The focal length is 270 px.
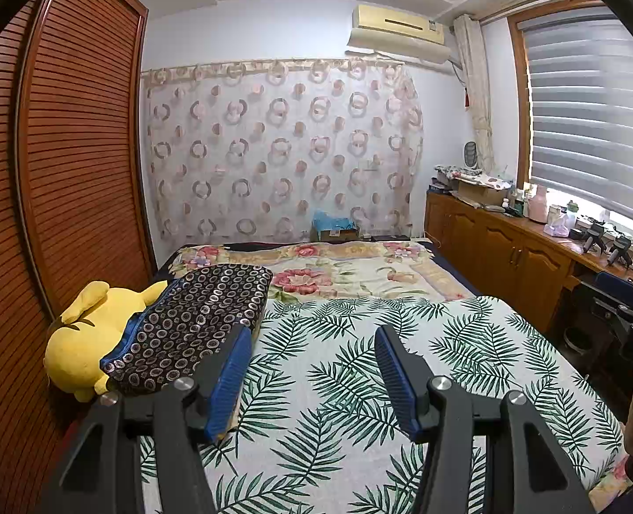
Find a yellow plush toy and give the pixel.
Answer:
[83, 347]

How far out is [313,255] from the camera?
4.747 feet

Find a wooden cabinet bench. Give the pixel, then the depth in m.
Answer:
(516,250), 1.284 m

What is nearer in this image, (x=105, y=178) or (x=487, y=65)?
(x=105, y=178)

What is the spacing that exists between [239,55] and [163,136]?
34.12 inches

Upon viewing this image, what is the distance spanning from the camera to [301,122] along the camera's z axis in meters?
1.907

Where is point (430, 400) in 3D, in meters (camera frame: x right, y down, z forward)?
(0.035, 0.044, 0.070)

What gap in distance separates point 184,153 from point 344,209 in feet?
4.494

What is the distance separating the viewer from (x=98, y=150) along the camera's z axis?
70.3 cm

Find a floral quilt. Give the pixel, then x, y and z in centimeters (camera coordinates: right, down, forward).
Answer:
(340, 271), at (11.2, 6.9, 129.0)

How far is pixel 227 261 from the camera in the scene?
133.0 centimetres

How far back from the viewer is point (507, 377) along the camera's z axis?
1.011ft

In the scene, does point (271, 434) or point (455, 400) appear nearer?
point (455, 400)

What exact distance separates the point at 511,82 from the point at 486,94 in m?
0.288

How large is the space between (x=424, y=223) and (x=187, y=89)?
7.704 ft

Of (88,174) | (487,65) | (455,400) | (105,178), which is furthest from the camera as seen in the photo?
(487,65)

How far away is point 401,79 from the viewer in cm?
183.0

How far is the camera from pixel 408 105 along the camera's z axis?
75.81 inches

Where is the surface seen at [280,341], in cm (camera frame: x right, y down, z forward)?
(-5.9, 13.6, 42.2)

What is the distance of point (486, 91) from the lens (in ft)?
5.237
